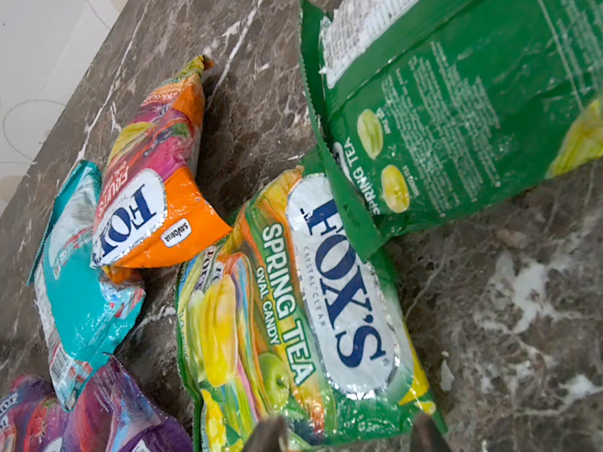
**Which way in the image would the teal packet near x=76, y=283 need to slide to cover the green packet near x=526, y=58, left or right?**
right

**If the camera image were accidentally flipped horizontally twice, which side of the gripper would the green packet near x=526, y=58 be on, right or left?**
right

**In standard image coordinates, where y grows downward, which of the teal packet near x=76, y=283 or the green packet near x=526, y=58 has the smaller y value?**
the green packet

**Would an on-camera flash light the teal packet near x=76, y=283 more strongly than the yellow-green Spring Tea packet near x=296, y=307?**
no

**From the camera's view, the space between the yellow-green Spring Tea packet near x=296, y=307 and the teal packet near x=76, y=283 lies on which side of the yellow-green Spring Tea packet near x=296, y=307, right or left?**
left

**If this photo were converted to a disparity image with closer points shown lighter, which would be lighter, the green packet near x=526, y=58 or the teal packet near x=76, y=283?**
the green packet

